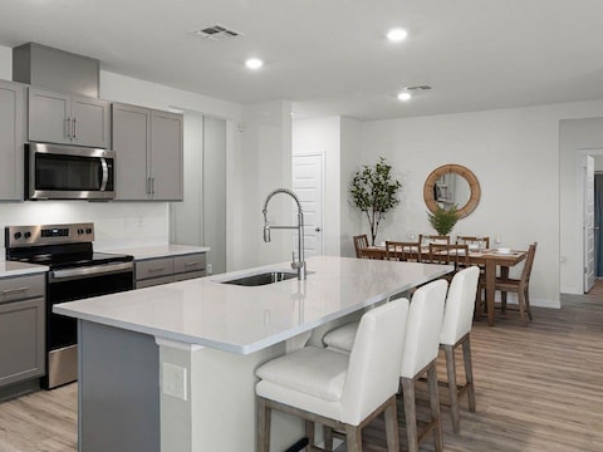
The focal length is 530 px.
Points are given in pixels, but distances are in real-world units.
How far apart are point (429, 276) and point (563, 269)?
17.4ft

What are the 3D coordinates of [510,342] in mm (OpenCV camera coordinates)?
(2018, 1123, 5156)

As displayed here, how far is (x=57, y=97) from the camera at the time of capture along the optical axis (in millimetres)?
3990

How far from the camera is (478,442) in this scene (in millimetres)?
2995

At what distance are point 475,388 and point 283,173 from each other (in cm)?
330

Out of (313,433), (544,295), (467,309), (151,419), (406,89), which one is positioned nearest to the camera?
(151,419)

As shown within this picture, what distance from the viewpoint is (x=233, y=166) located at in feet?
21.1

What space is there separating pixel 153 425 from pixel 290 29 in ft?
9.13

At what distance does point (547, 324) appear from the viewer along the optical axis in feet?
19.4

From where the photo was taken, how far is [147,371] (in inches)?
82.9

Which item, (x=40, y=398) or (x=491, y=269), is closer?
(x=40, y=398)

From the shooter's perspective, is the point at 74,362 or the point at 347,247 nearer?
the point at 74,362

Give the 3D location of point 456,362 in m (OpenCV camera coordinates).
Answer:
(1.31, 1.15, 4.48)

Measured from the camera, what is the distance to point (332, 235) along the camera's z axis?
767cm

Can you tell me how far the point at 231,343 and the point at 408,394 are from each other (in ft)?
3.69

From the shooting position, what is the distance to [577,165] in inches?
289

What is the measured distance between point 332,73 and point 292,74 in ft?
1.26

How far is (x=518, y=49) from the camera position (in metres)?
4.29

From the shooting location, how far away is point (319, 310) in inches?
88.1

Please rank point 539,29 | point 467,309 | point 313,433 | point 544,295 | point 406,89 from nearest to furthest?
point 313,433 < point 467,309 < point 539,29 < point 406,89 < point 544,295

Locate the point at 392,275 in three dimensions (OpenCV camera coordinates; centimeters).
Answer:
(56, 31, 326)

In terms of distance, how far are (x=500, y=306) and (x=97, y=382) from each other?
5598 mm

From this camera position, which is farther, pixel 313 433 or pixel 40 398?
pixel 40 398
